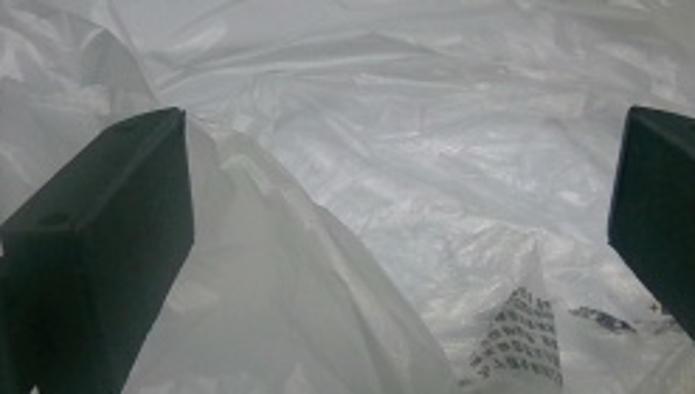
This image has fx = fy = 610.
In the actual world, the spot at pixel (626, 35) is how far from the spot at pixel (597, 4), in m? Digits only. 0.021
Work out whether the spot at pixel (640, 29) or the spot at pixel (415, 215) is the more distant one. spot at pixel (640, 29)
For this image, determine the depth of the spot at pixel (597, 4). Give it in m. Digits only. 0.291
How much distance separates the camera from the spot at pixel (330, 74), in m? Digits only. 0.291
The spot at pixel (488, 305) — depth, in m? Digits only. 0.195
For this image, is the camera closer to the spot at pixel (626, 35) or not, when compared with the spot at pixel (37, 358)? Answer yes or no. no
